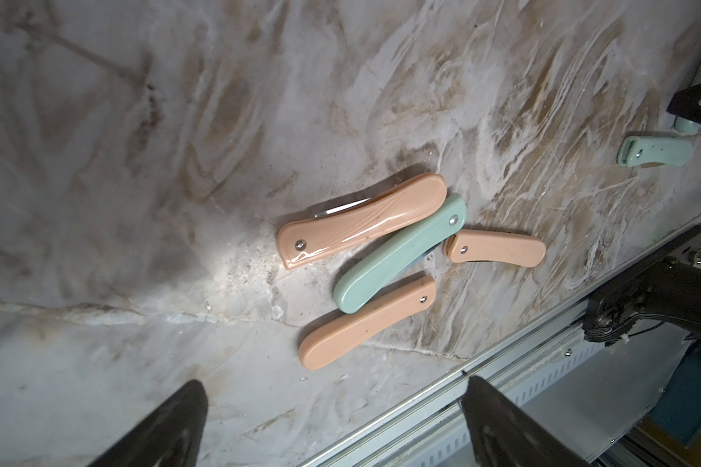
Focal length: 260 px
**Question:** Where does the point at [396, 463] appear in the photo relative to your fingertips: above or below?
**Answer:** In the photo, the point at [396, 463] is below the fingertips.

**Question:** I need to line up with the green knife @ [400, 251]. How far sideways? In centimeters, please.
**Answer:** Maybe 3.9 centimeters to the right.

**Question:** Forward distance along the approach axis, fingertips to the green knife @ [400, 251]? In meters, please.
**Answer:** 0.073 meters.

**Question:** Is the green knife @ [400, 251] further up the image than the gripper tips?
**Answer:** Yes.

